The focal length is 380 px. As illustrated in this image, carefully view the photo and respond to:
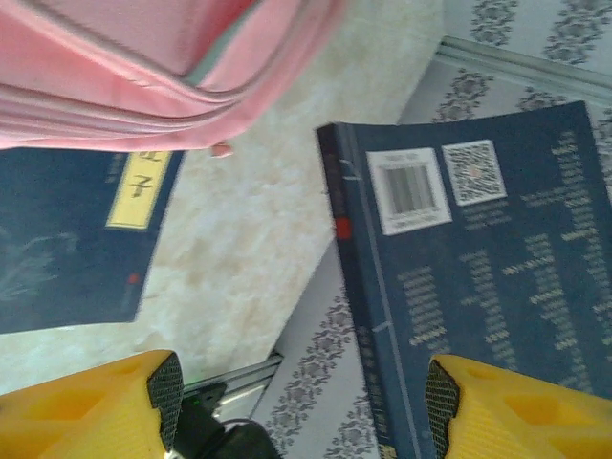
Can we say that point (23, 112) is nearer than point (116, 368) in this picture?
No

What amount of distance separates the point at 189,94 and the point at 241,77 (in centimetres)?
3.1

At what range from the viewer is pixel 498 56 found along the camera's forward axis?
726 mm

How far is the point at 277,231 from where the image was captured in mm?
510

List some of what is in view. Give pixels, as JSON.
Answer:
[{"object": "lifted book", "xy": [487, 269]}]

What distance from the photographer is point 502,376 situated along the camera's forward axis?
0.252ft

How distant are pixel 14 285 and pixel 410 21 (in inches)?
22.93

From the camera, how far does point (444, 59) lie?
781 millimetres

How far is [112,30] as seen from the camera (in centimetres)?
11.4

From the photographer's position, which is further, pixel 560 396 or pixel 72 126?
pixel 72 126

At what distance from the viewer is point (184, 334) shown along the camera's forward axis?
0.434m

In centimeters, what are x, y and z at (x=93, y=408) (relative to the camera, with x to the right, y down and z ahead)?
(-3.6, 3.1, 6.5)

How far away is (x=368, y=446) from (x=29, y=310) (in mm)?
660

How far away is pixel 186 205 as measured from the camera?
13.30 inches

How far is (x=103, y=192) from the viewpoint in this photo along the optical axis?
0.244 m

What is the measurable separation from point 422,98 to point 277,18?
2.294 feet

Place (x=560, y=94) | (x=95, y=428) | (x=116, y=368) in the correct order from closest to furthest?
(x=95, y=428) < (x=116, y=368) < (x=560, y=94)

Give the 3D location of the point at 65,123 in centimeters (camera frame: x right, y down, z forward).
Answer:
(-8.4, -3.9, 13.4)
